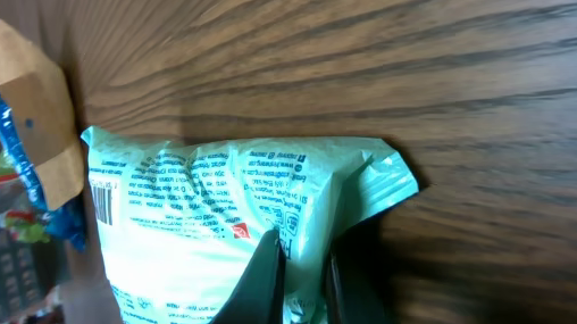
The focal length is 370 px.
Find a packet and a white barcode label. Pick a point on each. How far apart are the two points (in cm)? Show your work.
Packet: at (190, 200), depth ≈ 11.4 cm
White barcode label: at (103, 184), depth ≈ 13.3 cm
Difference across the image ≈ 3.7 cm
Depth difference = 13.3 − 11.4 = 1.9 cm
Total distance = √(difference across the image² + depth difference²) = √(3.7² + 1.9²) = 4.2 cm
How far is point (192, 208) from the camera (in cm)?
11.3
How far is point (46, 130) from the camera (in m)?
0.302
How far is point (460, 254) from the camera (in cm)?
7.5
